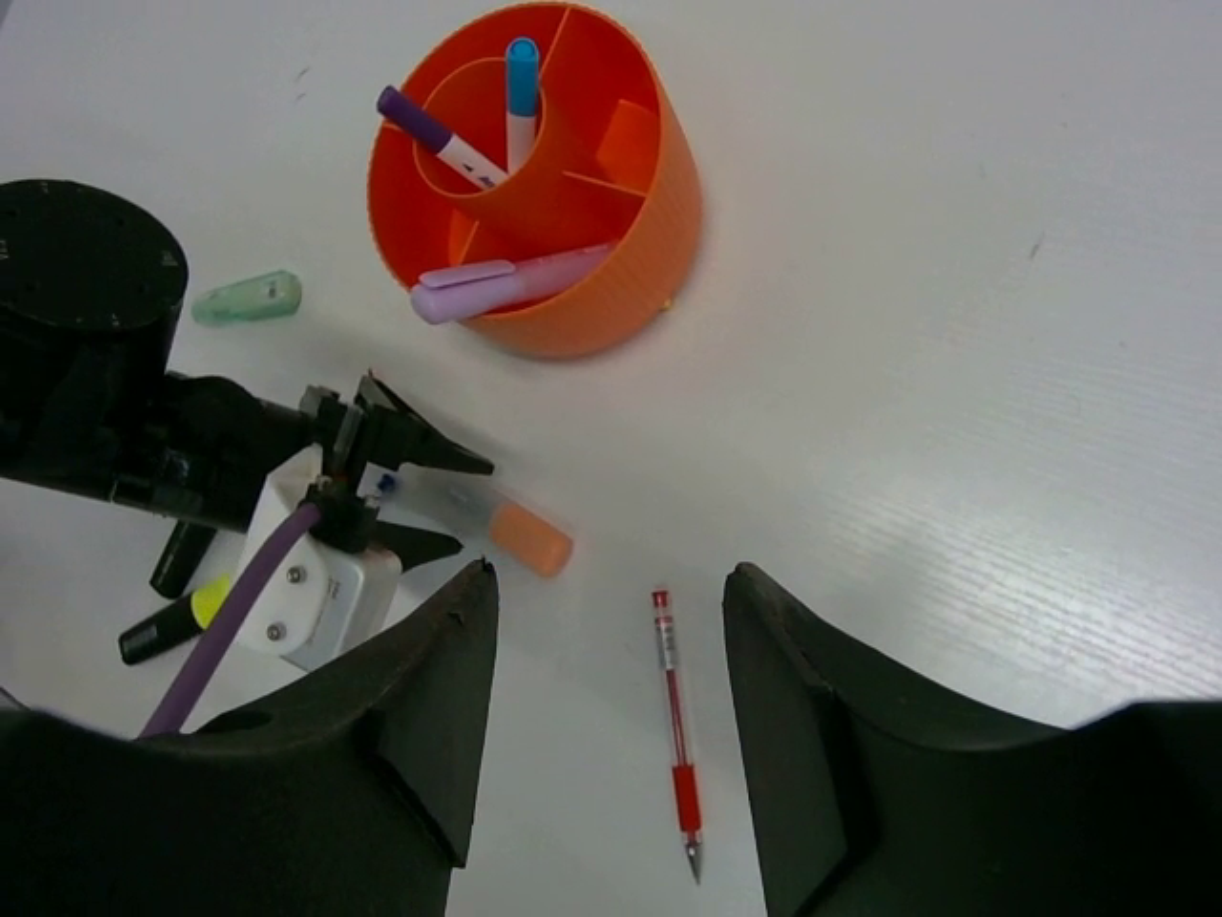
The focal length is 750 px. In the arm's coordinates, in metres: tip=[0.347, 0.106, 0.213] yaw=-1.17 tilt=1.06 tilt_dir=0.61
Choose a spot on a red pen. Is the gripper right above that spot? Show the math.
Red pen: at (674, 717)
Where the gripper would land: (781, 588)
Gap right in the image ≈ -0.053 m
Gap up in the image ≈ -0.062 m
Image right, in the arm's axes = (cos(yaw), sin(yaw)) = (cos(-1.17), sin(-1.17)) = (0.390, -0.921)
Image up, in the arm's axes = (-sin(yaw), cos(yaw)) = (0.921, 0.390)
Move = gap right × image right + gap up × image up = -0.053 × (0.390, -0.921) + (-0.062) × (0.921, 0.390) = (-0.078, 0.025) m
Target = tip + move = (0.347, 0.106) + (-0.078, 0.025) = (0.269, 0.131) m
Length of the move = √((-0.078)² + 0.025²) = 0.082 m
Lined up (within 0.02 m)? 0.082 ≥ 0.02, so no
